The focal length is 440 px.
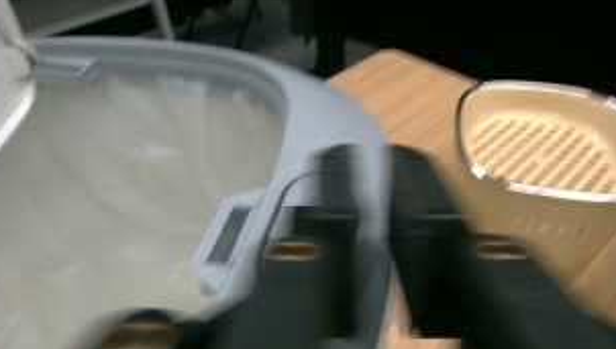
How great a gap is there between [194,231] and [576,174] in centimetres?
27.8

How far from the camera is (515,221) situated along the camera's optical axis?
30.9cm

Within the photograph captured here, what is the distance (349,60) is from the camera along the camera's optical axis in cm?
177.4

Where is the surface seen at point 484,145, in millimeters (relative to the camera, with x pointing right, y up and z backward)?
(145, 23, -355)

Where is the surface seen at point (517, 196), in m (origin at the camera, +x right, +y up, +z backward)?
(0.143, -0.015, -0.293)

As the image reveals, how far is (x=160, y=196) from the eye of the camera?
0.247 meters

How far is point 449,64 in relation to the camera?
53.20 inches

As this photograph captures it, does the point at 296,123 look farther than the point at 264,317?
Yes

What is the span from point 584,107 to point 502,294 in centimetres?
36.0

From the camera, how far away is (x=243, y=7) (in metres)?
2.455

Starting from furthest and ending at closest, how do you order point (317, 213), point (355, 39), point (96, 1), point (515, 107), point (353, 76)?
1. point (96, 1)
2. point (355, 39)
3. point (353, 76)
4. point (515, 107)
5. point (317, 213)

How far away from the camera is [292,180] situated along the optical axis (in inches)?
4.27

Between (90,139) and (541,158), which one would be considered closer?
(90,139)

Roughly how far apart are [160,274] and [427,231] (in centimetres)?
23.7

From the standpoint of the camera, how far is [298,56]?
6.635 feet

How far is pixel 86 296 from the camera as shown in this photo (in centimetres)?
26.6

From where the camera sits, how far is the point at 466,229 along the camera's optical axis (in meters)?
0.080

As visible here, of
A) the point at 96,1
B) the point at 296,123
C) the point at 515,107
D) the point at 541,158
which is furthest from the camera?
the point at 96,1

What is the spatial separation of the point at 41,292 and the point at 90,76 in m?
0.128

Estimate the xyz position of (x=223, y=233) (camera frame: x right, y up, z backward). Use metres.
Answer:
(-0.022, -0.016, -0.118)

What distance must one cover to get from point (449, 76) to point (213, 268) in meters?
0.606

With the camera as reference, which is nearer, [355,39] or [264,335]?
[264,335]
